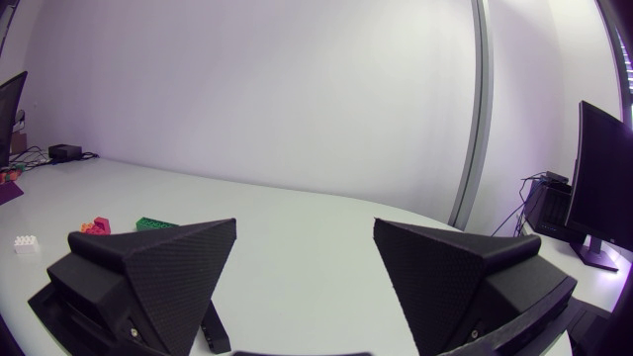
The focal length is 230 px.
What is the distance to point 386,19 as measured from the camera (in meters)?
0.685

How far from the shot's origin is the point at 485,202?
84.6cm

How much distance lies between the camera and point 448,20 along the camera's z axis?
2.218 ft

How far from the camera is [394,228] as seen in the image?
9.0cm

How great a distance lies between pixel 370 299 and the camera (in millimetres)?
299

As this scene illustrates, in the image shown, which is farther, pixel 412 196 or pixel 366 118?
pixel 412 196

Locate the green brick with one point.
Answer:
(156,224)

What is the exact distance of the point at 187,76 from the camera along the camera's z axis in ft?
2.343

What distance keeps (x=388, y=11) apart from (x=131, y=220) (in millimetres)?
1048

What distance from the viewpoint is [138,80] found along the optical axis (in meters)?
0.701

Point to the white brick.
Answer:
(27, 244)

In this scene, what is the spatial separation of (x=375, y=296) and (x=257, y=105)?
0.673 meters

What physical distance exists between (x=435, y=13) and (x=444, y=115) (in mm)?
450

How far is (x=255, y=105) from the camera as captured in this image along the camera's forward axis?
750 mm

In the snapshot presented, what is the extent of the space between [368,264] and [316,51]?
2.213ft

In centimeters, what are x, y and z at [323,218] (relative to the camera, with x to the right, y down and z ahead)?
(4.2, 13.9, 59.6)

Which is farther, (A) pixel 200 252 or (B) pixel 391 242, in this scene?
(B) pixel 391 242

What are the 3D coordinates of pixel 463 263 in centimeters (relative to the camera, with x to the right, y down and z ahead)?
(4.3, 2.7, 4.7)

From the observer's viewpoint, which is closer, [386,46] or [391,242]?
[391,242]
